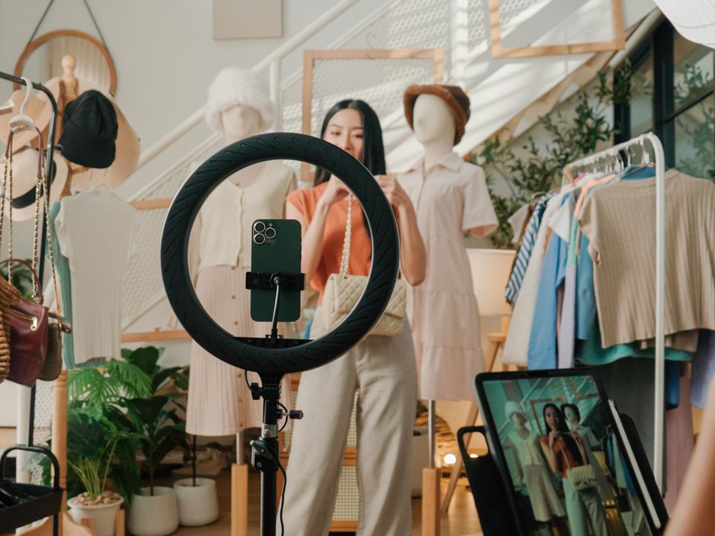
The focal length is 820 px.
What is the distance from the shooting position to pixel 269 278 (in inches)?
29.1

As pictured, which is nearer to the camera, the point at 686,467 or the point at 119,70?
the point at 686,467

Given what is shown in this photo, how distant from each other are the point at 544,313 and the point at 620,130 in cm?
318

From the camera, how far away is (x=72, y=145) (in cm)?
292

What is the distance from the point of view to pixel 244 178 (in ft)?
11.4

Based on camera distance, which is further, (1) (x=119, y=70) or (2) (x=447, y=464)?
(1) (x=119, y=70)

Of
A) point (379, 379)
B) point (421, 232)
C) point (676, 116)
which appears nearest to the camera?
point (379, 379)

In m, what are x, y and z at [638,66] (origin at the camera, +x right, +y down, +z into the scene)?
(1.94, -1.39, 5.47)

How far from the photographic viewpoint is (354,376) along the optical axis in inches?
101

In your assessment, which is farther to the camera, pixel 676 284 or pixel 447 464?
pixel 447 464

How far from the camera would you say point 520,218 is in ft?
11.3

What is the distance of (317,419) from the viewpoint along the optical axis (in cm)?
254

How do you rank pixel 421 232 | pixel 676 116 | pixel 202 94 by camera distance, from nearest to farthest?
pixel 421 232 → pixel 676 116 → pixel 202 94

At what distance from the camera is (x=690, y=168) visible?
4.39 m

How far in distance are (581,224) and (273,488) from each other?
201 centimetres

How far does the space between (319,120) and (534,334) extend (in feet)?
6.23

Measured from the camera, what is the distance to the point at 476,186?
305 cm

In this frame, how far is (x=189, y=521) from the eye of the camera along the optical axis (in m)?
3.76

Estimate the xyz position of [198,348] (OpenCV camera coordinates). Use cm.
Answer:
(-65, 33, 346)

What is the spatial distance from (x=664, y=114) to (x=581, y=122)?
58 centimetres

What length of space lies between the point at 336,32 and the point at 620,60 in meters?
1.99

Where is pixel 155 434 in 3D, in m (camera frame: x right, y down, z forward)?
(-0.89, 0.74, 3.79)

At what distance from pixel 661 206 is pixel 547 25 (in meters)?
2.37
